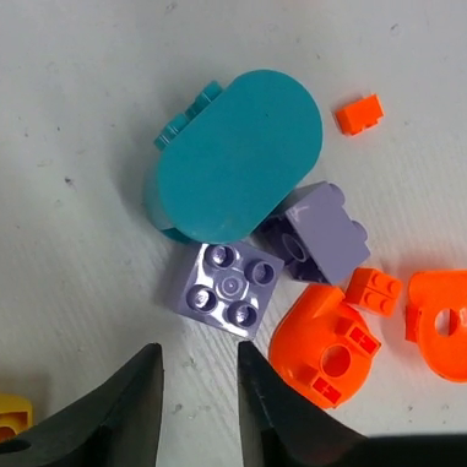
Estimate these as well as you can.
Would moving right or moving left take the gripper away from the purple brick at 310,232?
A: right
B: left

B

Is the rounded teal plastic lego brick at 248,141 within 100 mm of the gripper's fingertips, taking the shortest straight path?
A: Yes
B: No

A

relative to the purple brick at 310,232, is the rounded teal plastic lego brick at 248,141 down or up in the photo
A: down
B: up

B

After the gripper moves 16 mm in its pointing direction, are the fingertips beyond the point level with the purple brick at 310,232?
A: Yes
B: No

B

